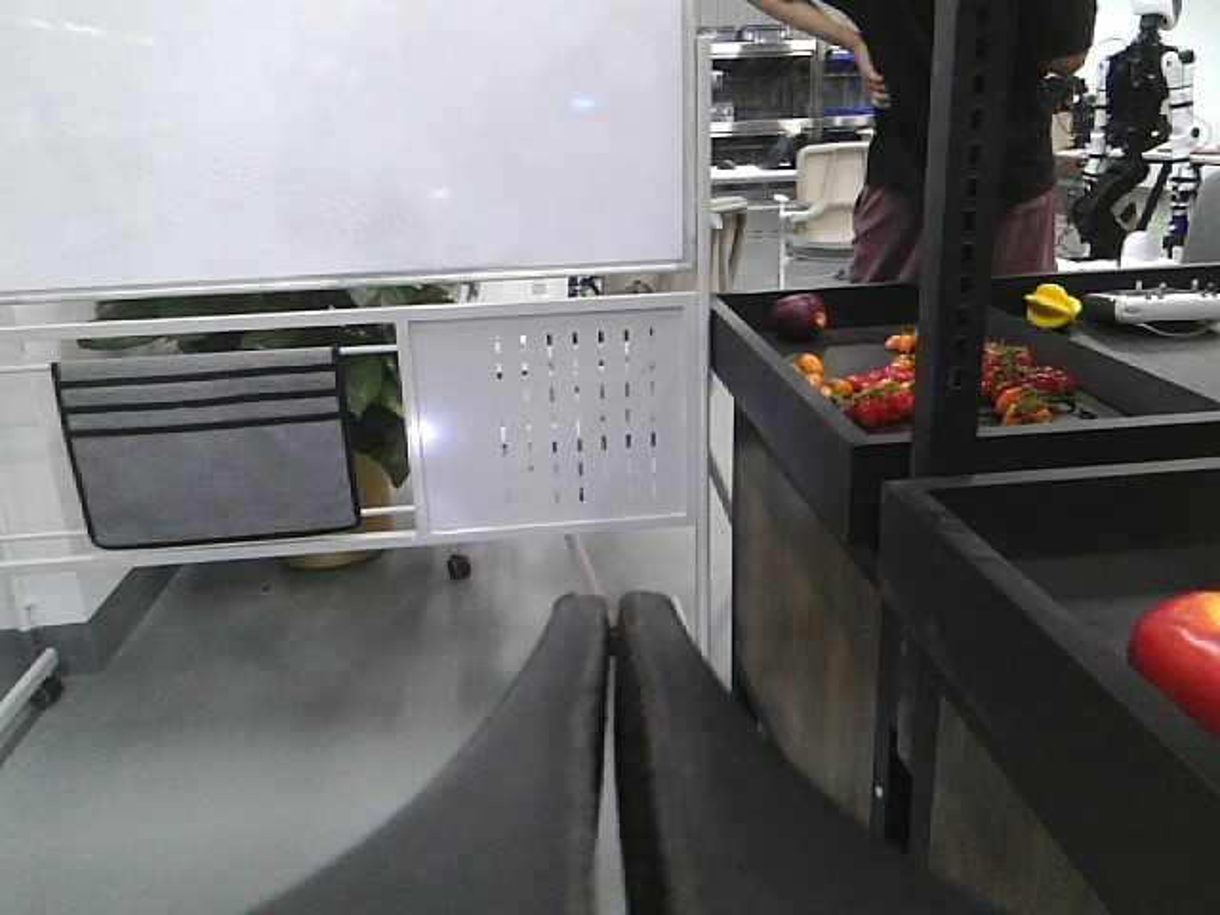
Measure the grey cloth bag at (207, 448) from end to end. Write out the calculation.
Physical size ≈ 39.6 cm
Edge pixels: (70, 456), (346, 440)
Apparent size = √((346 - 70)² + (456 - 440)²) = 276 px
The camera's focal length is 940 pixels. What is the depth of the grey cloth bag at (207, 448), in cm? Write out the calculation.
Depth = focal length × physical size / apparent size = 940 × 39.6 / 276 = 134.9 cm
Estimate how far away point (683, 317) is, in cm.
143.2
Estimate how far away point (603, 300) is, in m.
1.411
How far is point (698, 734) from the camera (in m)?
0.083
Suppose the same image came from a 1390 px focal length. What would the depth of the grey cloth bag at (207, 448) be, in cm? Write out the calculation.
Depth = focal length × physical size / apparent size = 1390 × 39.6 / 276 = 199.4 cm
